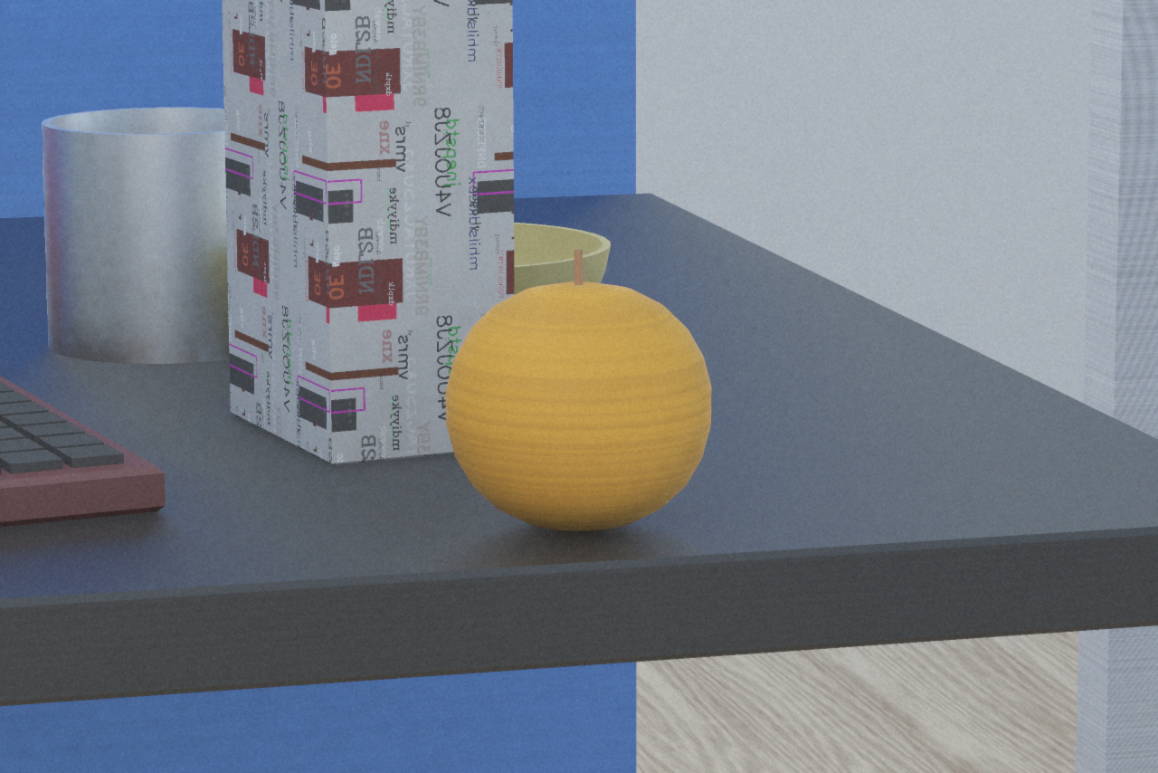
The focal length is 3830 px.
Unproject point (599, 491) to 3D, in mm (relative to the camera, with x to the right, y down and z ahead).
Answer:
(6, 30, 1091)

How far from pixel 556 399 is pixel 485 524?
6.4cm

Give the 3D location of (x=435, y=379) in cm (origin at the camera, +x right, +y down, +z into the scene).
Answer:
(-4.6, -0.2, 122.3)

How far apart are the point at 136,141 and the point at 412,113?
0.665 feet

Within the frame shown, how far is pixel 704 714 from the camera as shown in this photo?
3741 mm

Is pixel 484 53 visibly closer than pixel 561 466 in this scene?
No

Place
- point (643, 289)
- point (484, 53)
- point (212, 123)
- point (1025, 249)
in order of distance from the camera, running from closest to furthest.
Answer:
point (484, 53), point (212, 123), point (643, 289), point (1025, 249)

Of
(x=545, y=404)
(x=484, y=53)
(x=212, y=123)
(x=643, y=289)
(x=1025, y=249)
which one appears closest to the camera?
(x=545, y=404)

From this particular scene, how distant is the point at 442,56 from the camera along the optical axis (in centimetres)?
120.6

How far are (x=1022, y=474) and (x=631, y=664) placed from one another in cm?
77.3

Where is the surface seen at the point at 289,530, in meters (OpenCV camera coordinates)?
(-0.085, 0.042, 1.122)

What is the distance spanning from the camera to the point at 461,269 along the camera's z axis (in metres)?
1.221

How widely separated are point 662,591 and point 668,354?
68 millimetres

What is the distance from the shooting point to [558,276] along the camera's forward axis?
134.2 centimetres

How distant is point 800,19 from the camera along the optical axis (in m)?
4.758

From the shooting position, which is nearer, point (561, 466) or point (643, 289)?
point (561, 466)

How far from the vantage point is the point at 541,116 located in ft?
6.200

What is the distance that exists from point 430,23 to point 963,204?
11.778 ft

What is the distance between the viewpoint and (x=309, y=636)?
1063 millimetres

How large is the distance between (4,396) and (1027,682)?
106.63 inches

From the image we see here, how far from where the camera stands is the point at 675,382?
3.588 feet

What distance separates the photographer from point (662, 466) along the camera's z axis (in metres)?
1.095

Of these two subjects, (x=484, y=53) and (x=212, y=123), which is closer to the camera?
(x=484, y=53)
